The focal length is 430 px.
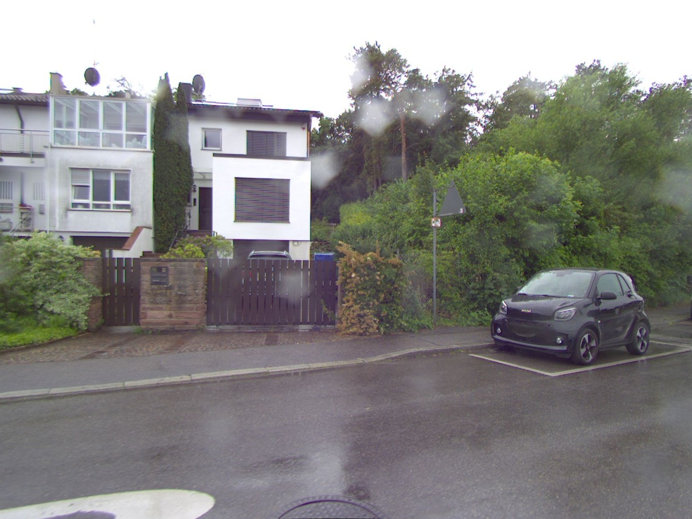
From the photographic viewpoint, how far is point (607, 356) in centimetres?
722

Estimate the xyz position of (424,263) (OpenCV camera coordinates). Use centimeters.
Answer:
(188, 8, 1027)

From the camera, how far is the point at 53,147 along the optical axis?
1649 centimetres

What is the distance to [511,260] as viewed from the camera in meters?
11.3

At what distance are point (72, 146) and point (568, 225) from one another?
1827 centimetres

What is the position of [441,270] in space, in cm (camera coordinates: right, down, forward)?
(276, 32, 1235)

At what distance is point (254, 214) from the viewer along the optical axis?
17763mm

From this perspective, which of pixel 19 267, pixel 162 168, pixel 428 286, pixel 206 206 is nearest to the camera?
pixel 19 267

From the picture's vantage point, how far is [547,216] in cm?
1205

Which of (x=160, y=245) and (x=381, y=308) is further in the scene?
(x=160, y=245)

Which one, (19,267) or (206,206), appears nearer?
(19,267)

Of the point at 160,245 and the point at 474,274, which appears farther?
the point at 160,245

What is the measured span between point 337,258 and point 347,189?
49.4 meters

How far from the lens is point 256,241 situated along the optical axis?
18.1 metres

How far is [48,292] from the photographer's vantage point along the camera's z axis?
8.08 meters

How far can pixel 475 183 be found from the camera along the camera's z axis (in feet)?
40.8

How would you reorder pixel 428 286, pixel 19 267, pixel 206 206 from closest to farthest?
1. pixel 19 267
2. pixel 428 286
3. pixel 206 206

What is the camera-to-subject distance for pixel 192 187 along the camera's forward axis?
20190 mm

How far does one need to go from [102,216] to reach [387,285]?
13469 mm

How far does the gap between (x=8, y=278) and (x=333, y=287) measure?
6086 millimetres

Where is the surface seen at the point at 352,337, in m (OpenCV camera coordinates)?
(0.12, 1.46, 8.29)

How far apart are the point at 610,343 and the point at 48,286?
34.7 feet

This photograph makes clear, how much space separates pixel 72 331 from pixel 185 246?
17.7 feet
